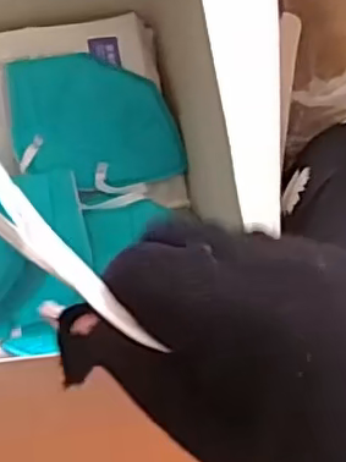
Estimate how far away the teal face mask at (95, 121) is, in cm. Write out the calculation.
Endpoints: (11, 130), (180, 130)
Actual size ≈ 12.2 cm
Apparent size = 180 - 11 = 169 px
Focal length ≈ 730 px
Depth = focal length × actual size / apparent size = 730 × 12.2 / 169 = 52.7 cm
